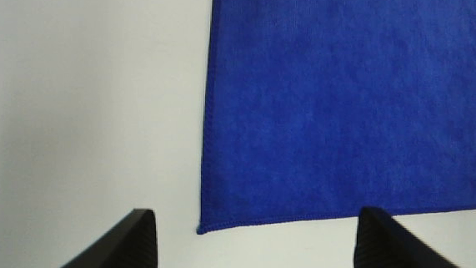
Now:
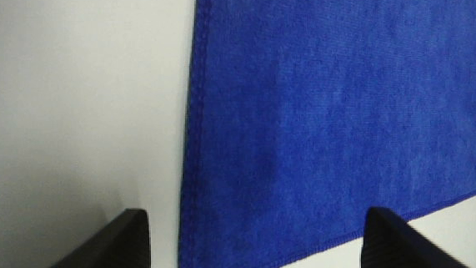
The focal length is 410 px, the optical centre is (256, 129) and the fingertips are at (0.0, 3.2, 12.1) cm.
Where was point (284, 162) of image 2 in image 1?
[270, 155]
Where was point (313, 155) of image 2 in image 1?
[293, 153]
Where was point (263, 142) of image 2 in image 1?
[253, 140]
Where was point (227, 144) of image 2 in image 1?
[229, 139]
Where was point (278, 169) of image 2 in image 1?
[266, 159]
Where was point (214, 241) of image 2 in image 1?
[222, 195]
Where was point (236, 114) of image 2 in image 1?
[234, 123]
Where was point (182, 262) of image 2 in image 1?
[202, 203]
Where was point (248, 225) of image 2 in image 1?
[246, 189]
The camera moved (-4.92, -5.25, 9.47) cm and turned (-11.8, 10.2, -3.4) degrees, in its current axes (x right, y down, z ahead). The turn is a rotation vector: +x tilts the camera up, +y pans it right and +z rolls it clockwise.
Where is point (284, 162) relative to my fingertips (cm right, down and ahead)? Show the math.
Same point in image 1: (270, 155)
Lens distortion: small
With the camera's turn undone = (270, 155) rotated by (11.8, -10.2, 3.4) degrees = (197, 68)
Parallax in y = 68 - 162 = -94 px
Pixels from centre = 68 - 129 = -61 px
Depth = (focal length × move down - pixels from centre × move ahead) / parallax = (410 × (-5.25) - (-61) × 9.47) / (-94) = (-2152.5 - (-577.67)) / (-94) = -1574.83 / (-94) = 16.8 cm
Right of the camera = (x - centre x) × depth / focal length = (284 - 256) × 16.8 / 410 = 1.1 cm
Down from the camera = (y - centre y) × depth / focal length = (162 - 129) × 16.8 / 410 = 1.4 cm
From the fingertips = (right, down, depth) - fingertips = (1.1, 1.4, 16.8) - (0.0, 3.2, 12.1) = (1.1, -1.8, 4.7) cm
Would the fingertips close on that exact spot? no
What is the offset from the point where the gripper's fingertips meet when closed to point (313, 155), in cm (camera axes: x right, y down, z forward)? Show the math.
Same point in image 1: (293, 153)
Lens distortion: small
With the camera's turn undone = (293, 153) rotated by (11.8, -10.2, 3.4) degrees = (221, 68)
Parallax in x = 221 - 313 = -92 px
Pixels from centre = 221 - 256 = -35 px
Depth = (focal length × move right - pixels from centre × move ahead) / parallax = (410 × (-4.92) - (-35) × 9.47) / (-92) = (-2017.2 - (-331.45)) / (-92) = -1685.75 / (-92) = 18.3 cm
Right of the camera = (x - centre x) × depth / focal length = (313 - 256) × 18.3 / 410 = 2.5 cm
Down from the camera = (y - centre y) × depth / focal length = (155 - 129) × 18.3 / 410 = 1.2 cm
From the fingertips = (right, down, depth) - fingertips = (2.5, 1.2, 18.3) - (0.0, 3.2, 12.1) = (2.5, -2.0, 6.2) cm
Would the fingertips close on that exact spot? no
